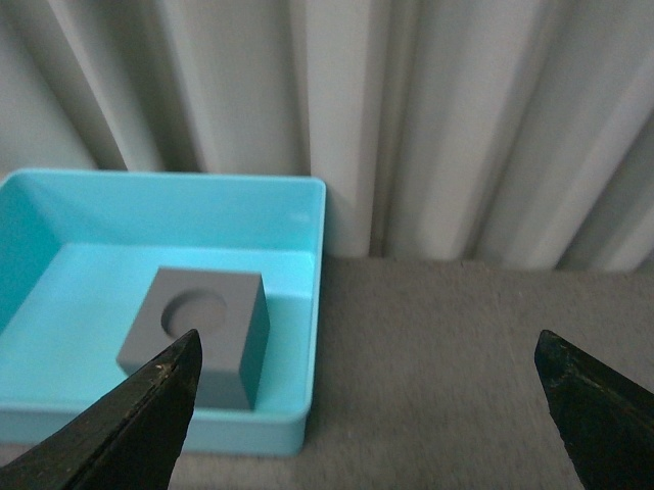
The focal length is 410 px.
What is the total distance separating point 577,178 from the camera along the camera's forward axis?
1.257 ft

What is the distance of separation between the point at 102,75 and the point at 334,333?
1.000ft

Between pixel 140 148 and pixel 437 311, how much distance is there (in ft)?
1.11

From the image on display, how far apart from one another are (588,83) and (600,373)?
0.35 m

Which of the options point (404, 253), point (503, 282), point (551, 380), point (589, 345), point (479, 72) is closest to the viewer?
point (551, 380)

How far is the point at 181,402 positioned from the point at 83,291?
410 millimetres

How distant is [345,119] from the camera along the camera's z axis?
13.67 inches

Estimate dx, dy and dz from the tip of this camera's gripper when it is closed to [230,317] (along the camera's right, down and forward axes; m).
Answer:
(-0.082, 0.029, 0.211)

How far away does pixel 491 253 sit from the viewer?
499mm

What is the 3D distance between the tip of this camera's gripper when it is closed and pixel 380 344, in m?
0.30

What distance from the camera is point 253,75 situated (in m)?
0.34

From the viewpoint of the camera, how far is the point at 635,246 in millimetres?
440

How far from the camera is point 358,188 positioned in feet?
1.32

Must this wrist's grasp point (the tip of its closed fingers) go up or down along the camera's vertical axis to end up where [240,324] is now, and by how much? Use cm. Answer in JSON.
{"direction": "down", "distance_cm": 3.3}

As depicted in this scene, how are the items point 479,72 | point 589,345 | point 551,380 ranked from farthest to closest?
point 589,345 → point 479,72 → point 551,380

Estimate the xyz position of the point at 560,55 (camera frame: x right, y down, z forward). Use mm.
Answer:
(193, -162, 335)

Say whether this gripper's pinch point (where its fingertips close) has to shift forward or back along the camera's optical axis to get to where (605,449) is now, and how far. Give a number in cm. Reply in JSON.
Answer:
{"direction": "back", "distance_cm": 2.2}

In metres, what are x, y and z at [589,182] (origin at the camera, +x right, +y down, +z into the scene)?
(0.248, -0.065, 0.383)

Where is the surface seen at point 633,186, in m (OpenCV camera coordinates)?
(0.317, -0.067, 0.419)

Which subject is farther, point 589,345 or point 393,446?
point 589,345

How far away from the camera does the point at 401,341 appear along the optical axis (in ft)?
1.29

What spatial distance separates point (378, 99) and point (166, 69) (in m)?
0.19

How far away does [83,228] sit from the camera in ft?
1.50

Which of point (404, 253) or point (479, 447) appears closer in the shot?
point (479, 447)

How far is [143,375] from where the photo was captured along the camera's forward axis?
8.0 cm

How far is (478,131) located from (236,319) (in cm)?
25.9

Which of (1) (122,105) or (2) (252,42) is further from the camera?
(1) (122,105)
